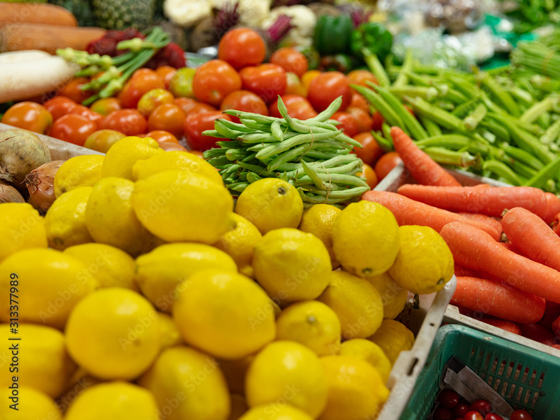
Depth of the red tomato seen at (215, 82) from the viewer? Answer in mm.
Approx. 816 mm.

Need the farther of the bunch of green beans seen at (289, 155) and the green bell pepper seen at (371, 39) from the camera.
The green bell pepper.

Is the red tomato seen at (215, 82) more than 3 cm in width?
Yes.

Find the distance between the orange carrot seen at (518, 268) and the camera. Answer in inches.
Approx. 22.6 in.

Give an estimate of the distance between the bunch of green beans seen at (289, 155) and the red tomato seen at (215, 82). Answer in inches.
Approx. 10.9 in.

